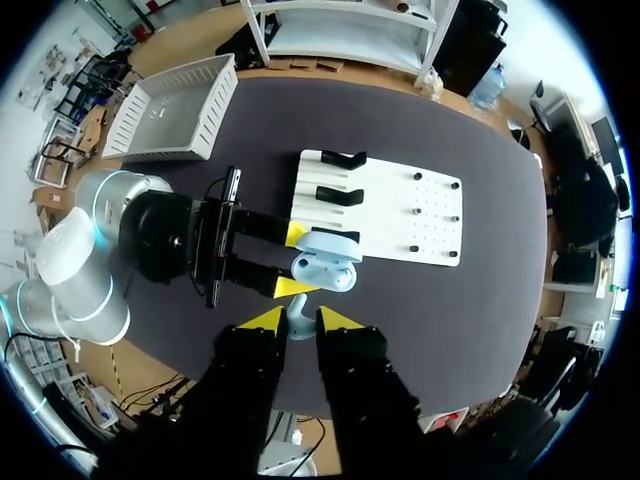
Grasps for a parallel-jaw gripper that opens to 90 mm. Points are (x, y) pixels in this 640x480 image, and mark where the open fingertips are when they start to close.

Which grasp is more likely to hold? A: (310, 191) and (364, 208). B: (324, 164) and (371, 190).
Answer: A

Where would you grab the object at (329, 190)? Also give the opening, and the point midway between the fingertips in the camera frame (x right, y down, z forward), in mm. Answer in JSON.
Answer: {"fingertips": [[336, 212], [339, 186]], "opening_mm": 42, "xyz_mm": [46, -51, 313]}

